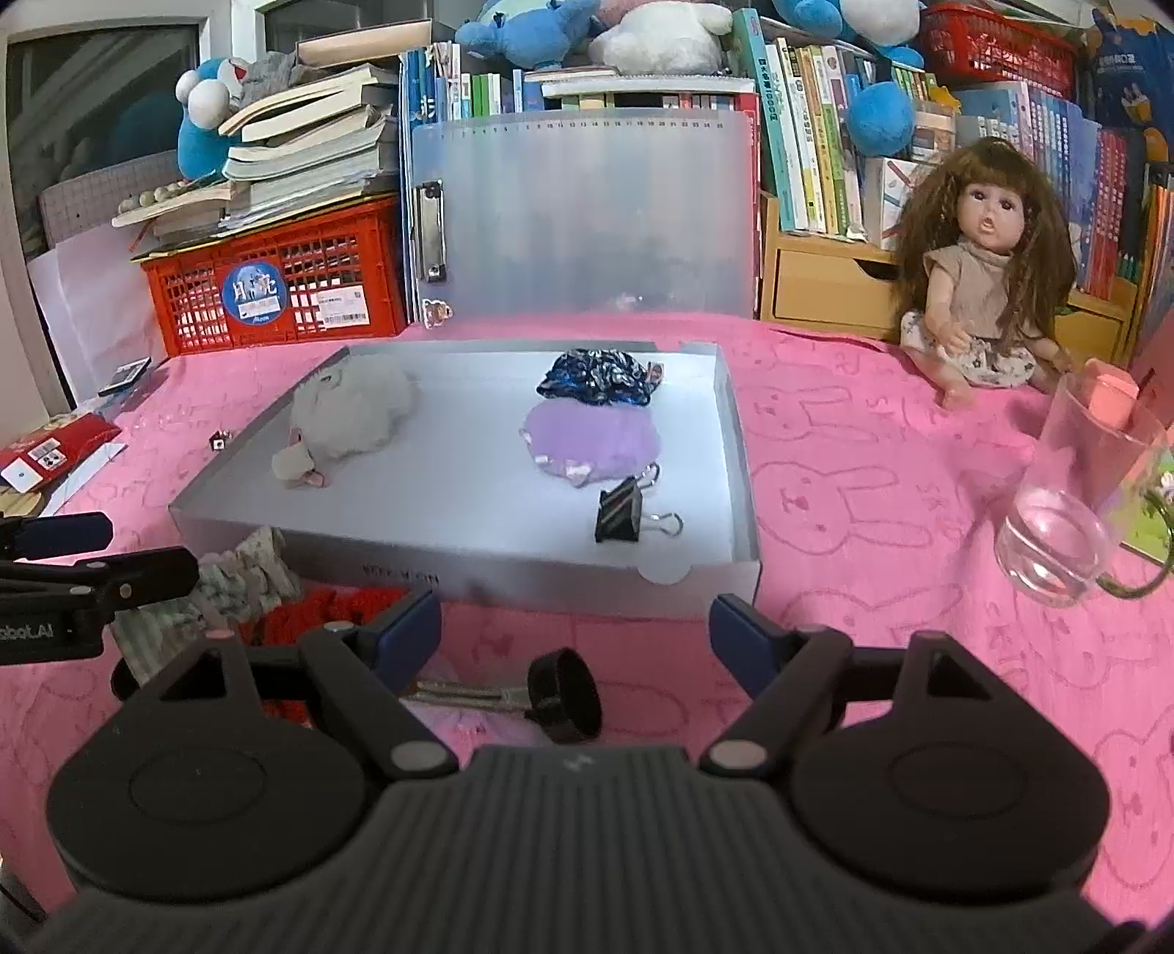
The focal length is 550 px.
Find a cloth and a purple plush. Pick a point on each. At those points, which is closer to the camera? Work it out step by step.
Cloth: pixel (988, 369), depth: about 37.9 cm
Purple plush: pixel (577, 442), depth: about 28.4 cm
Depths: 28.4 < 37.9
Closer to the camera: purple plush
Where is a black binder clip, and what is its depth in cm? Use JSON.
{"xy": [621, 514], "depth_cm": 25.6}
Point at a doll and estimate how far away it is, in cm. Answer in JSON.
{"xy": [984, 253], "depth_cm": 35.6}
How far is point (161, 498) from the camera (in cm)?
30.5
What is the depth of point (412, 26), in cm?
39.9
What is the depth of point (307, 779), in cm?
4.8
